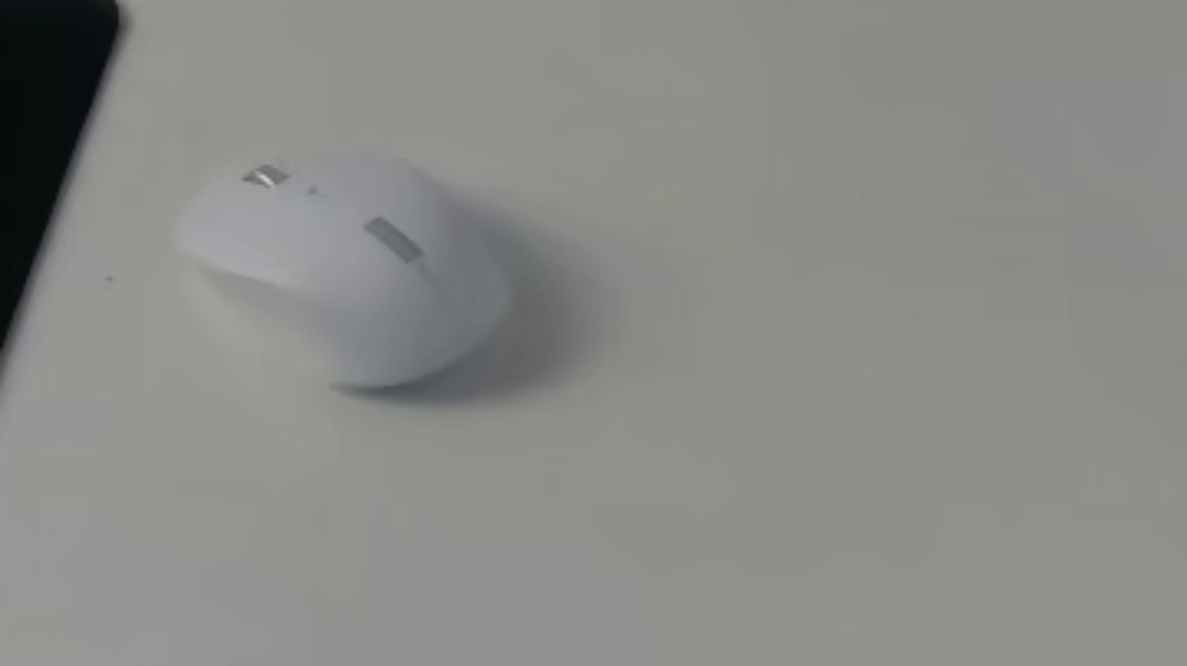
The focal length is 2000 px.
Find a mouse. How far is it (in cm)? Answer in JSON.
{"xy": [351, 242], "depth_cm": 50.1}
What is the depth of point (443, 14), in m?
0.61
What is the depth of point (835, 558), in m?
0.48
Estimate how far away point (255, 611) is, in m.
0.46
